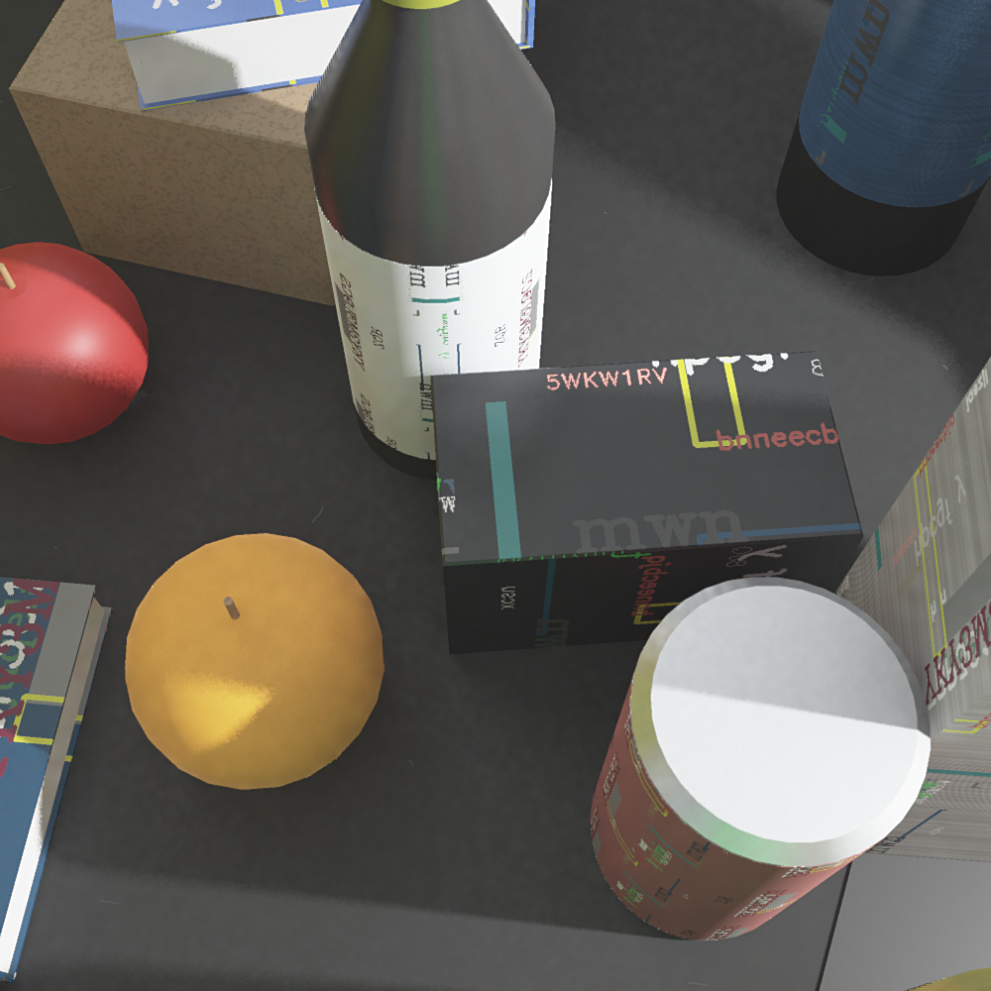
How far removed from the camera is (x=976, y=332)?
1.491 ft

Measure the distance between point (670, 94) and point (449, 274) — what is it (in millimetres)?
242

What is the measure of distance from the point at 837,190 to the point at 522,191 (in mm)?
183

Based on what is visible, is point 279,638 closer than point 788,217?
Yes

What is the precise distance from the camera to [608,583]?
0.348 meters

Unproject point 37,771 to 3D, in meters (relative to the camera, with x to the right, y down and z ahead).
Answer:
(-0.137, 0.083, 0.352)

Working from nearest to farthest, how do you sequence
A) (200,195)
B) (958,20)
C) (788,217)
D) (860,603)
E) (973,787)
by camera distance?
(973,787) < (860,603) < (958,20) < (200,195) < (788,217)

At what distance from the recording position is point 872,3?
0.377 metres

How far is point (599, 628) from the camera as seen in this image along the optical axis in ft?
1.247

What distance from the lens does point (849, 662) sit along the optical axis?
0.262 metres

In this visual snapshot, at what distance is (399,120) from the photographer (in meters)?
0.285

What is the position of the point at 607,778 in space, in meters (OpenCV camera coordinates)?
(0.030, 0.074, 0.309)

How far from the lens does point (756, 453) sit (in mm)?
345

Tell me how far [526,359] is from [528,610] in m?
0.082

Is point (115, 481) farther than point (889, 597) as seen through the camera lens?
Yes

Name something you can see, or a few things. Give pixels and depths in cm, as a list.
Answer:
- can (755, 756): 25.2 cm

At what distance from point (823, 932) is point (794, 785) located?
5.03 inches

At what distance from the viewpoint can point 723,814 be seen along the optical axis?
24.6 centimetres
